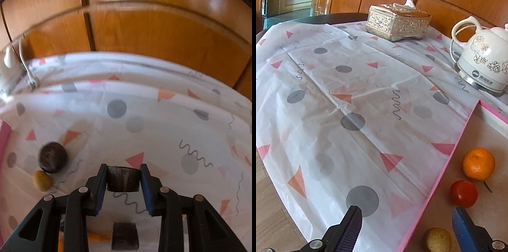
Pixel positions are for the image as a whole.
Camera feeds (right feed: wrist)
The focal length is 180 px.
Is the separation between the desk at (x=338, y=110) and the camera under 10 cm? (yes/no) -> No
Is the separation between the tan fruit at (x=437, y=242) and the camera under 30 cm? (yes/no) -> Yes
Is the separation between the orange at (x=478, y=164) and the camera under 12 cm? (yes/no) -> No
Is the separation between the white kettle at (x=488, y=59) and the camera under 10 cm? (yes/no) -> No
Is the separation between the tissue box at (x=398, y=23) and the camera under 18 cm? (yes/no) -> No
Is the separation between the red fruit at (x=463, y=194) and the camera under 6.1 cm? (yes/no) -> No
